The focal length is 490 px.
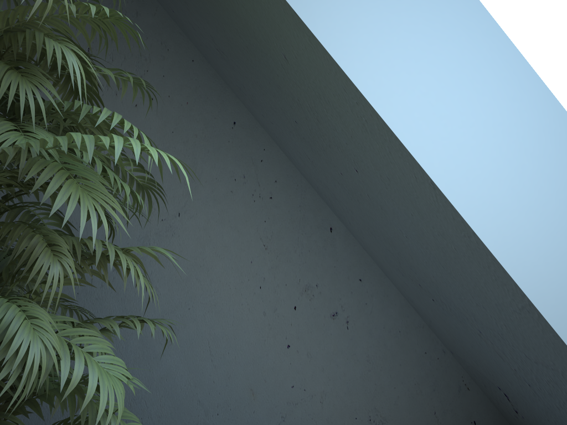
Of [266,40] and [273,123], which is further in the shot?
[273,123]

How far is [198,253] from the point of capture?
2.07 m

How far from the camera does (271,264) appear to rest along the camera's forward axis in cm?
210

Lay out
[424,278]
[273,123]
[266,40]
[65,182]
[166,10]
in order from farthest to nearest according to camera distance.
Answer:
[166,10]
[273,123]
[424,278]
[266,40]
[65,182]

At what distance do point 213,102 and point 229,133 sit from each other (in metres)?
0.15

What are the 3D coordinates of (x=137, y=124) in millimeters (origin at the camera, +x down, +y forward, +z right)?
(-367, 2054, -610)

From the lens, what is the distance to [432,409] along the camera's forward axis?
217 centimetres

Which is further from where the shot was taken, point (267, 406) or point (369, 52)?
point (267, 406)

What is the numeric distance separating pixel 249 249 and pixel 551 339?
125cm

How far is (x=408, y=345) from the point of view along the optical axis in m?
2.17

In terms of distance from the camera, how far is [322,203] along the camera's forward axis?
214 cm

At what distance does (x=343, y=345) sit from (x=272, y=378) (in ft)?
1.10

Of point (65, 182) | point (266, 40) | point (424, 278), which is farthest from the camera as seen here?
point (424, 278)

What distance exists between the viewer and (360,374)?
7.01ft

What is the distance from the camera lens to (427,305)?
189cm

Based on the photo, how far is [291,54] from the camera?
3.92 feet

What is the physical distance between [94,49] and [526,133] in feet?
5.62

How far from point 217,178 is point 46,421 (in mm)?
1204

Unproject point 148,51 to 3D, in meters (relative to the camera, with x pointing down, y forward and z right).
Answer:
(-0.68, 2.07, -0.57)

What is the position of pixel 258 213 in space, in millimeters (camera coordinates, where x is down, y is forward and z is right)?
(6, 2104, -108)

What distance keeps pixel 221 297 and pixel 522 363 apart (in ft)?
3.82

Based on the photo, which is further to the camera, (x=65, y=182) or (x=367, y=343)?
(x=367, y=343)

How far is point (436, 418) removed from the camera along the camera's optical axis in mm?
2174
